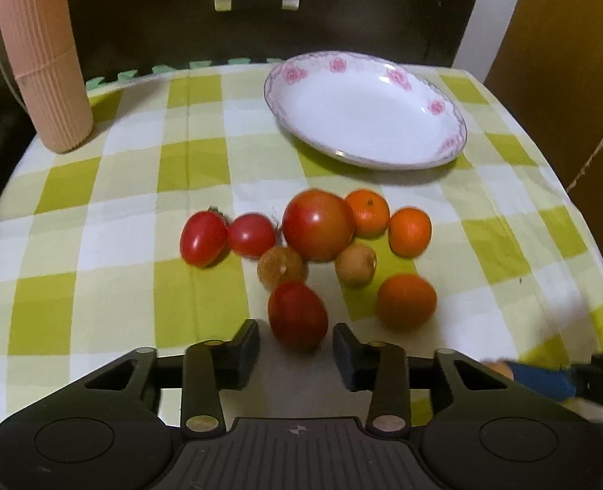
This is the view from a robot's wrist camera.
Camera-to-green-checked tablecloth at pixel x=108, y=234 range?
187 mm
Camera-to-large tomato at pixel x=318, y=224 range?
173 mm
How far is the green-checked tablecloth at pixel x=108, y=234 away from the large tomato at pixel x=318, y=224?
141 mm
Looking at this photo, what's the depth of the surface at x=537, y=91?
593 mm
